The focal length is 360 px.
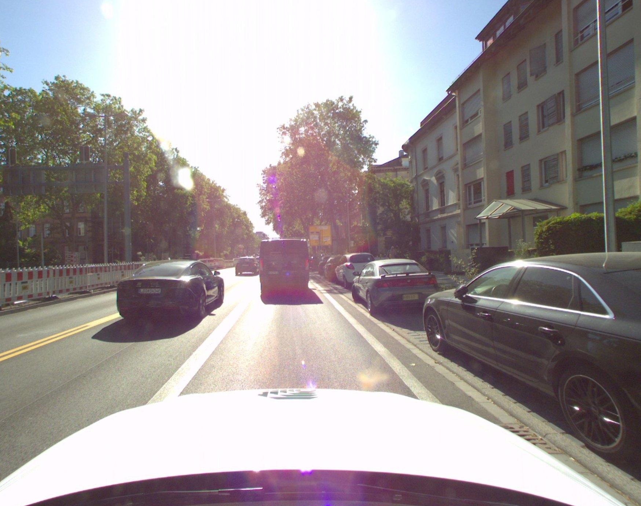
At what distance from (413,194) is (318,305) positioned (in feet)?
97.9

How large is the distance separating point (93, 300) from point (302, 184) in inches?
1093

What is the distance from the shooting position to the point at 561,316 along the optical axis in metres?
3.23

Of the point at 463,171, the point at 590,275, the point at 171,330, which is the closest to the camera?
the point at 590,275

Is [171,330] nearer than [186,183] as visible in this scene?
Yes

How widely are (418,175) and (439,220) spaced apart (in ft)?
20.7

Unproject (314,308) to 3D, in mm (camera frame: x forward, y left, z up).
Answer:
(10087, 241, -1559)

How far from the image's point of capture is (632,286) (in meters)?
2.94

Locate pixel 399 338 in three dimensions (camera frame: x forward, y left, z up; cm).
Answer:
(666, -139, -154)

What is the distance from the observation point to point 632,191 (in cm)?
1434

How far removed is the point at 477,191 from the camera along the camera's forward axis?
2631cm

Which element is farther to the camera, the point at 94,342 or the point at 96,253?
the point at 96,253

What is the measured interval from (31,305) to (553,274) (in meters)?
12.5

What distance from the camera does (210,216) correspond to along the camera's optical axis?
255ft

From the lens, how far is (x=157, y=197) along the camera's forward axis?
52409mm

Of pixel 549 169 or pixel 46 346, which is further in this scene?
pixel 549 169

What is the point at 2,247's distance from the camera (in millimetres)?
29383

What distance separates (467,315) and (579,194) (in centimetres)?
1551

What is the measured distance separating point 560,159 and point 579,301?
18467 mm

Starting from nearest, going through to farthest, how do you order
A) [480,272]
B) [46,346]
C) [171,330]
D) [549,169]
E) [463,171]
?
[480,272] → [46,346] → [171,330] → [549,169] → [463,171]

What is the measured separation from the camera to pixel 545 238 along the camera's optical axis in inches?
515

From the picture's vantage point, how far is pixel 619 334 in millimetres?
2707

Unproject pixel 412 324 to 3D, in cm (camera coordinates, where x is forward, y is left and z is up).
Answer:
(765, -185, -147)
